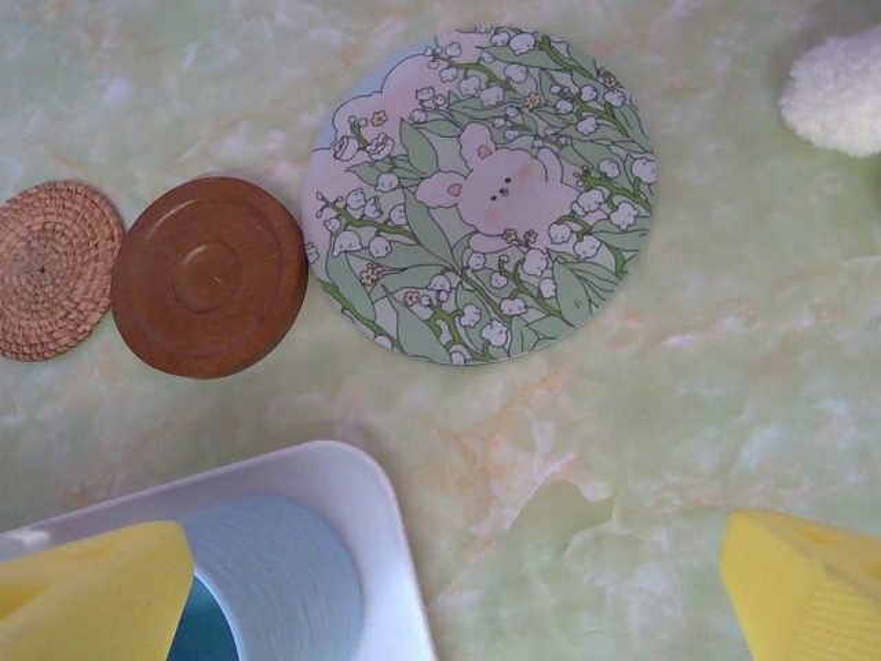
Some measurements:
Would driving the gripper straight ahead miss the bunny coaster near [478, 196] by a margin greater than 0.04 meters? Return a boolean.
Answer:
false
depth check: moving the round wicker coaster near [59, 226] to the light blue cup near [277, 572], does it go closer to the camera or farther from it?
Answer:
closer
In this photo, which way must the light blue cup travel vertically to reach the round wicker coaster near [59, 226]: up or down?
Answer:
up
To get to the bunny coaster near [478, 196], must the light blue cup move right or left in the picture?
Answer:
right
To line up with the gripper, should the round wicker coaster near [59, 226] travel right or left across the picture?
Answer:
right
